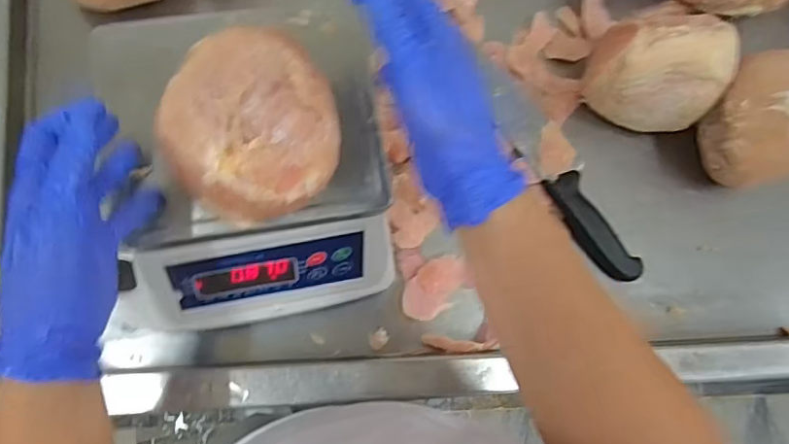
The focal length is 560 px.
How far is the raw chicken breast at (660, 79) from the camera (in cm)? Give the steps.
Endpoints: (584, 69), (738, 69)
Actual size ≈ 15.8 cm
Size in pixels = 738 - 584 = 154 px
Distance = focal length · actual size / size in pixels = 560 · 15.8 / 154 = 57.5 cm
